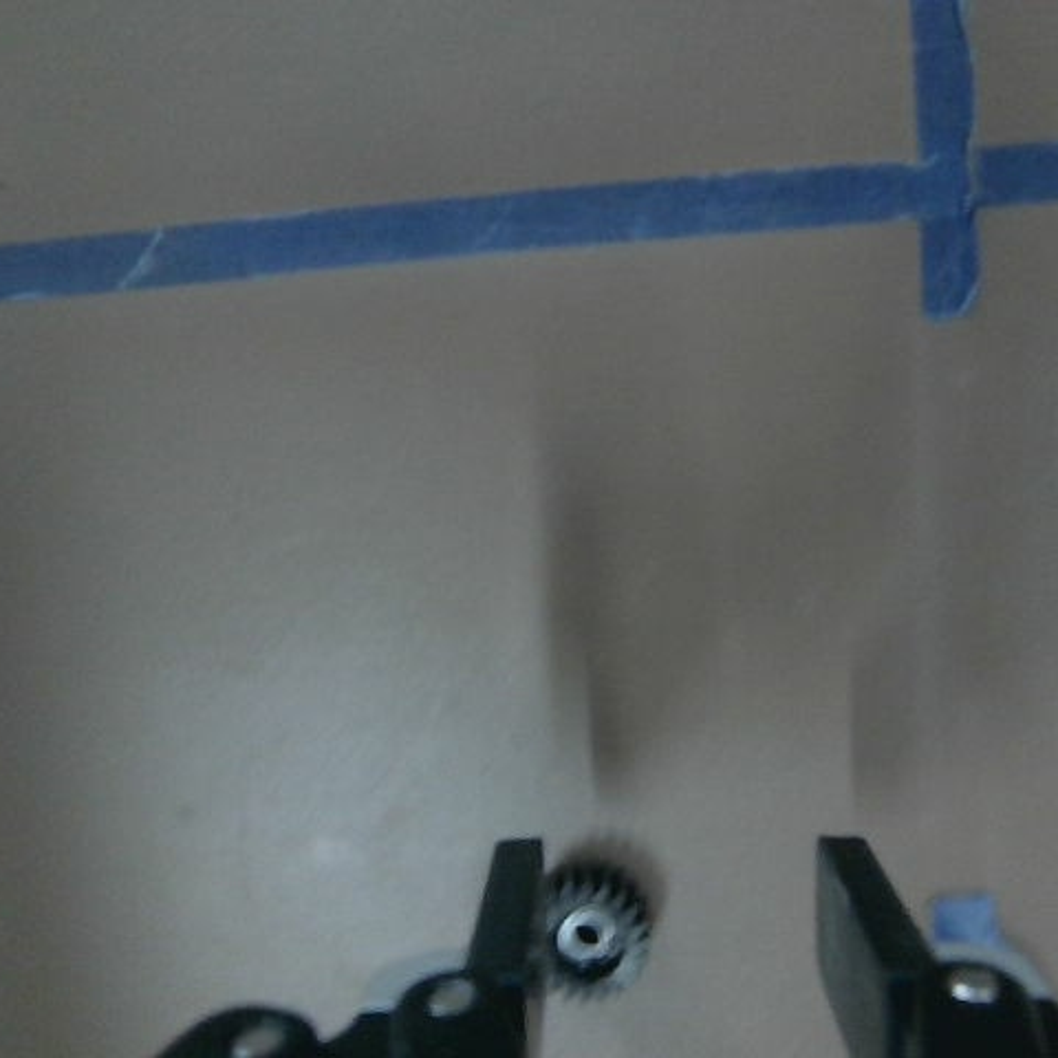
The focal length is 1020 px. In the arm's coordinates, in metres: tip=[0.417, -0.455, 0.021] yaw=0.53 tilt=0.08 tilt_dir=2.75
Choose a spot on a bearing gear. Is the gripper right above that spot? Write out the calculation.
Bearing gear: at (596, 937)
Going straight down, the gripper lands at: (678, 849)
Offset right in the picture ~ -0.015 m
Offset up in the picture ~ -0.016 m
Picture right, in the arm's axes = (cos(yaw), sin(yaw)) = (cos(0.53), sin(0.53)) = (0.863, 0.506)
Picture up, in the arm's axes = (-sin(yaw), cos(yaw)) = (-0.506, 0.863)
Move = offset right * picture right + offset up * picture up = -0.015 * (0.863, 0.506) + (-0.016) * (-0.506, 0.863) = (-0.005, -0.021) m
New position = tip + move = (0.417, -0.455) + (-0.005, -0.021) = (0.412, -0.476) m
Distance to move = sqrt((-0.005)**2 + (-0.021)**2) = 0.022 m
Lined up (within 0.02 m)? 0.022 >= 0.02, so no
